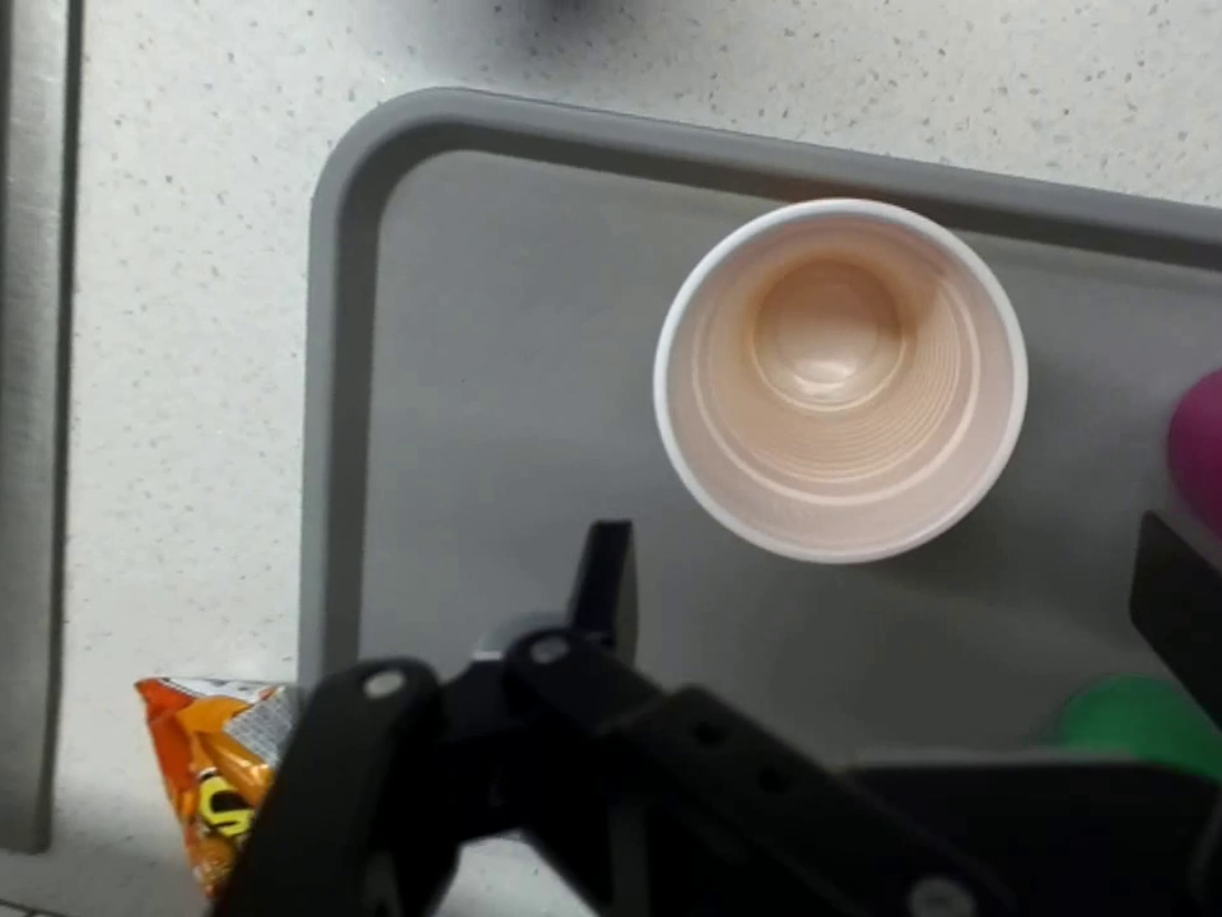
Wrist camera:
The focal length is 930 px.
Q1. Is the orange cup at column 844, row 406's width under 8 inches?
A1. Yes.

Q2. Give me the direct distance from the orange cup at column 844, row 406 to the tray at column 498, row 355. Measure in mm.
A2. 136

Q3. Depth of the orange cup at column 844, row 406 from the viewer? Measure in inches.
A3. 13.7

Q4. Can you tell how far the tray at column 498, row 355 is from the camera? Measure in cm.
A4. 36.3

